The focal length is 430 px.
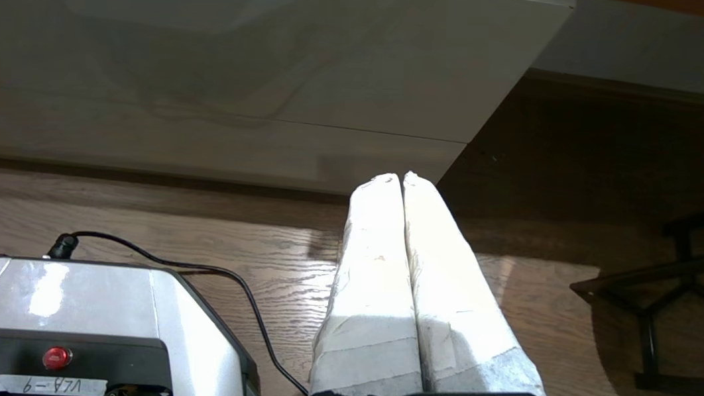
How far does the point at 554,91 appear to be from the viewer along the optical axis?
41.51 inches

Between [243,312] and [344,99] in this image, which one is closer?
[344,99]

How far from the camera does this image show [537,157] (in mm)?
981

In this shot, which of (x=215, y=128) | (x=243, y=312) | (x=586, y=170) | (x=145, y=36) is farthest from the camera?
(x=586, y=170)

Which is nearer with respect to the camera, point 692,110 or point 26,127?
point 26,127

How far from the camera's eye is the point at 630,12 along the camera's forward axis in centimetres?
83.6

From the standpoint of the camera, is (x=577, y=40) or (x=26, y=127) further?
(x=577, y=40)

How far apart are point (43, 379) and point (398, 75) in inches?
22.56

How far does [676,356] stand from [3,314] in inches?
47.49

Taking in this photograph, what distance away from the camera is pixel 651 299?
2.906 ft

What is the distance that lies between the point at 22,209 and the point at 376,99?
773mm

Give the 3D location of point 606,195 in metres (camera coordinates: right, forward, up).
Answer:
(0.584, 0.961, 0.005)

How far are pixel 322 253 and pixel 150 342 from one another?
1.253 ft

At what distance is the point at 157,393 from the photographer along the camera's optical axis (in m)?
0.54

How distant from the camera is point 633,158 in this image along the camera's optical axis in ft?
3.29

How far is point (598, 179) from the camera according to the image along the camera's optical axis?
0.97 metres

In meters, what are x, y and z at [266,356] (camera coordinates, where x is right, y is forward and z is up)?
(-0.158, 0.795, -0.298)

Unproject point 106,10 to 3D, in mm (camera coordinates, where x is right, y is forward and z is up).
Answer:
(-251, 452, 192)

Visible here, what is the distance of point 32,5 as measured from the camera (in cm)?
45.9

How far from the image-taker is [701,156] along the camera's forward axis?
102.0cm

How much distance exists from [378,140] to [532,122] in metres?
0.57

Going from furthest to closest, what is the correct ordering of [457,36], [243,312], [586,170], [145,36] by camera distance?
[586,170], [243,312], [145,36], [457,36]

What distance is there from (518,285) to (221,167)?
0.63 metres
